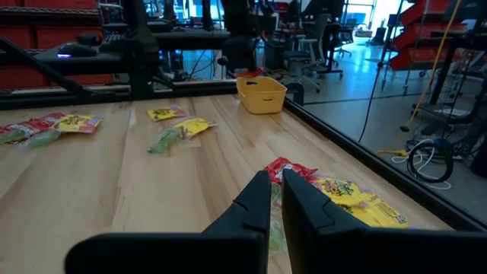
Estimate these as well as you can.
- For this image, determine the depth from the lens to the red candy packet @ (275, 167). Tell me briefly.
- Roughly 38.7 cm.
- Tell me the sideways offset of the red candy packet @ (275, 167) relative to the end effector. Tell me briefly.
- Around 3.4 cm right.
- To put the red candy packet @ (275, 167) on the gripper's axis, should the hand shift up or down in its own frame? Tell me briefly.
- Shift down.
